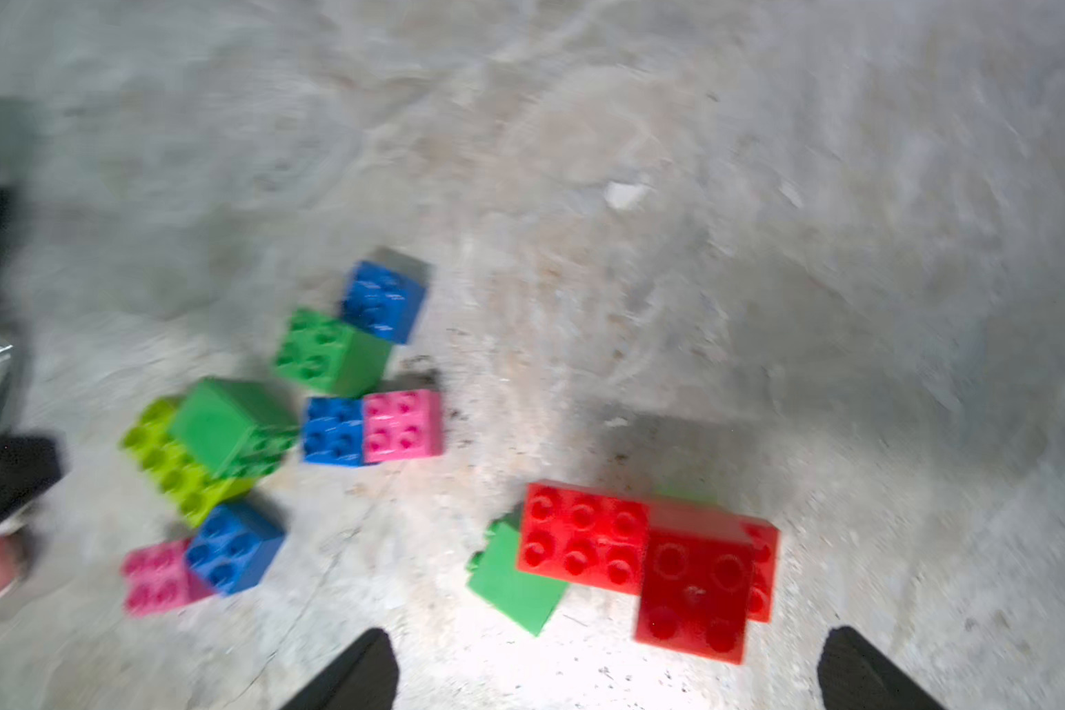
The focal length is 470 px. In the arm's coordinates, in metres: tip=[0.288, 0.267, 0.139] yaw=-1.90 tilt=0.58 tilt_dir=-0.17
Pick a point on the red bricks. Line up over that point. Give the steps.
Red bricks: pixel (582, 547)
Where the gripper would land: (621, 560)
Error right in the picture ≈ -0.014 m
Error up in the picture ≈ 0.004 m
Picture right, in the arm's axes = (cos(yaw), sin(yaw)) = (cos(-1.90), sin(-1.90)) = (-0.323, -0.946)
Picture up, in the arm's axes = (-sin(yaw), cos(yaw)) = (0.946, -0.323)
Move = error right · picture right + error up · picture up = -0.014 · (-0.323, -0.946) + 0.004 · (0.946, -0.323) = (0.008, 0.012) m
Target = tip + move = (0.288, 0.267) + (0.008, 0.012) = (0.296, 0.279) m
Distance to move = √(0.008² + 0.012²) = 0.014 m
Already lined up (within 0.02 m)? 0.014 < 0.02, so yes
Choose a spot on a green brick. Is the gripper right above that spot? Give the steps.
Green brick: pixel (516, 588)
Where the gripper would land: (621, 560)
Error right in the picture ≈ -0.047 m
Error up in the picture ≈ -0.018 m
Picture right, in the arm's axes = (cos(yaw), sin(yaw)) = (cos(-1.90), sin(-1.90)) = (-0.323, -0.946)
Picture up, in the arm's axes = (-sin(yaw), cos(yaw)) = (0.946, -0.323)
Move = error right · picture right + error up · picture up = -0.047 · (-0.323, -0.946) + (-0.018) · (0.946, -0.323) = (-0.002, 0.050) m
Target = tip + move = (0.288, 0.267) + (-0.002, 0.050) = (0.286, 0.317) m
Distance to move = √((-0.002)² + 0.050²) = 0.050 m
Lined up (within 0.02 m)? 0.050 ≥ 0.02, so no
